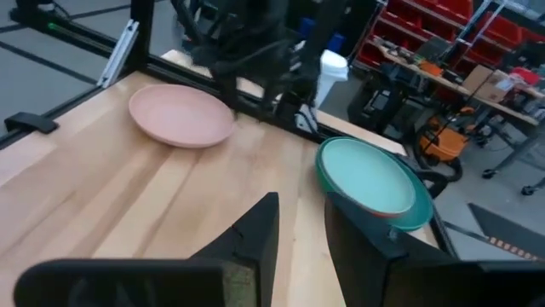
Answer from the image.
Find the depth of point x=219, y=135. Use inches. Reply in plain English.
Looking through the camera, point x=219, y=135 is about 21.7 inches away.
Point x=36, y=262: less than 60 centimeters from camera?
yes
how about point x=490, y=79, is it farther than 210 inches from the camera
no
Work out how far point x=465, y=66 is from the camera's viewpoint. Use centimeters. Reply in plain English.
From where the picture was taken, point x=465, y=66 is about 340.5 centimeters away.
